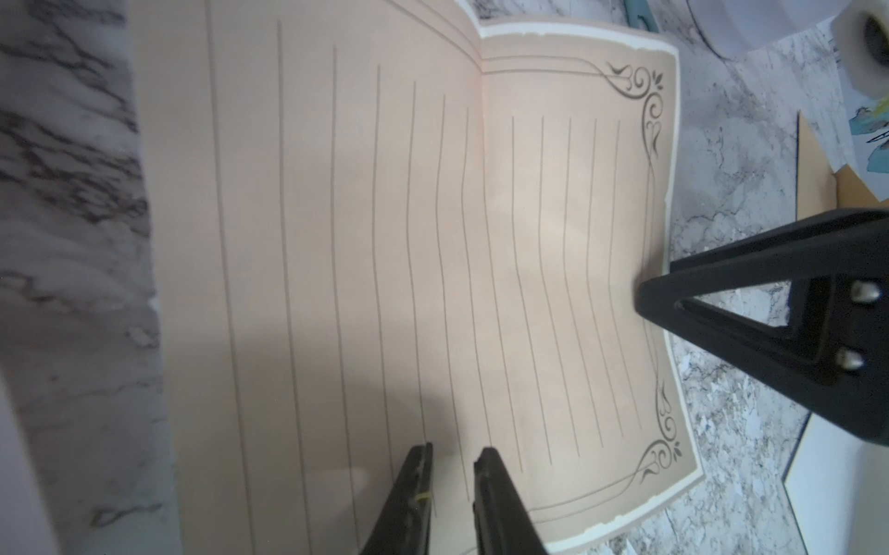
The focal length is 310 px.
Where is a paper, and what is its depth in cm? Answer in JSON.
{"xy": [409, 181], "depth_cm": 10.3}
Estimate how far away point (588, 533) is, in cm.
12.4
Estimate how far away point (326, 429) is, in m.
0.086
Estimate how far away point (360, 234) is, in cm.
9.5
